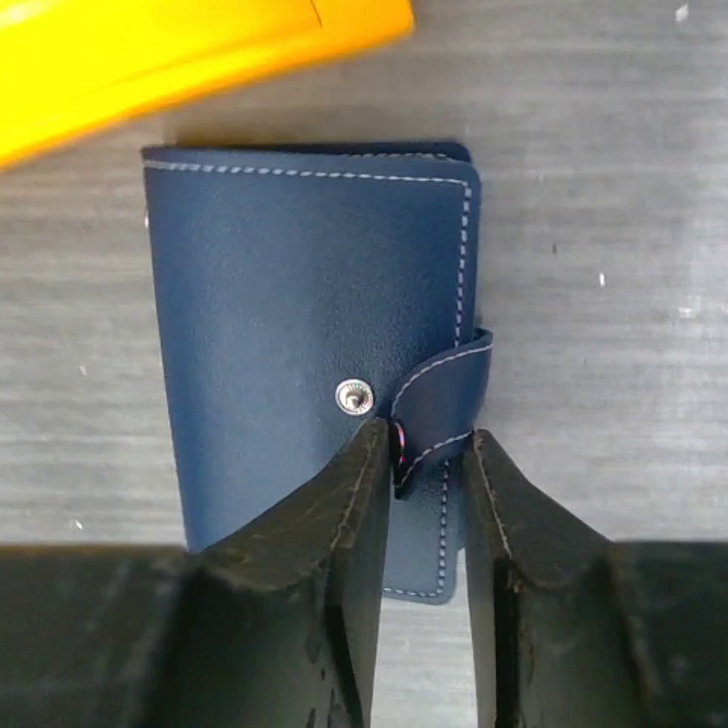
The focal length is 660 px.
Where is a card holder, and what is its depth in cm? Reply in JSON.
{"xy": [316, 238], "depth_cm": 13.9}
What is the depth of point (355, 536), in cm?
8.5
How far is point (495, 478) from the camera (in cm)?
10.7
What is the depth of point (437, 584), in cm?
16.0
